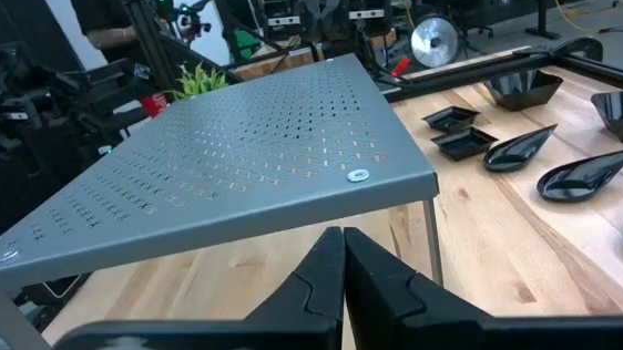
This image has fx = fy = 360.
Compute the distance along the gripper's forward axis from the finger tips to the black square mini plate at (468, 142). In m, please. Roughly 0.355 m.
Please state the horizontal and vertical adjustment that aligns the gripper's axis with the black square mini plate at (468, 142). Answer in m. 0.186 m right / 0.055 m down.
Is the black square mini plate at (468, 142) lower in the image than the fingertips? No.
